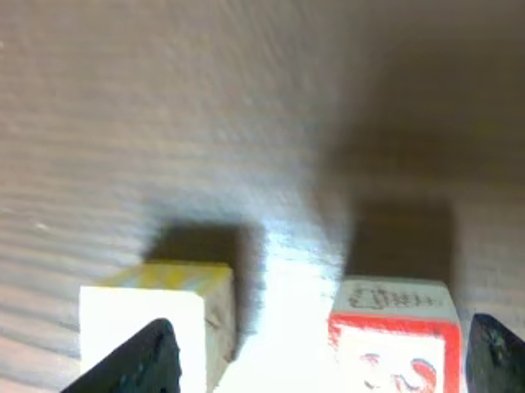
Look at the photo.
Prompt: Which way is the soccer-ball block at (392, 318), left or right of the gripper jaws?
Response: Right.

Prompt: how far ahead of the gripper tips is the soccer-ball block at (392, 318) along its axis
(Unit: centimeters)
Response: 2.2 centimeters.

